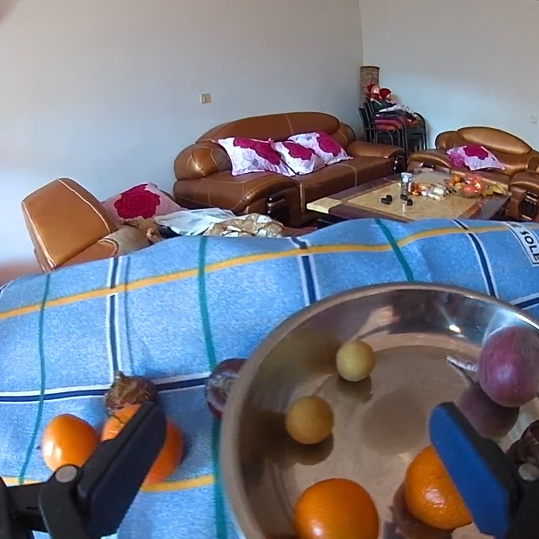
Q1. hey which is further back, the small yellow-green fruit at (310, 418) or the steel bowl
Tell me briefly.
A1. Probably the steel bowl.

